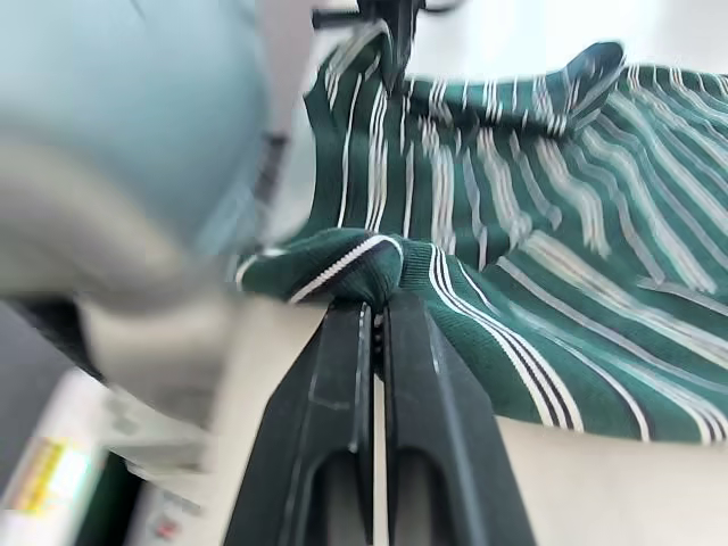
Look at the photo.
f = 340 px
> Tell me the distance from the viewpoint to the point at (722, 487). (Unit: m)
0.110
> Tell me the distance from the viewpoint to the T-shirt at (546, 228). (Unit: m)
0.203
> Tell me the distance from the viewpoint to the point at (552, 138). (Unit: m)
0.255
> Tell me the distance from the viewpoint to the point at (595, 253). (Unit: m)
0.190
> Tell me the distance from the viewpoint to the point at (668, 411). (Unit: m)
0.131
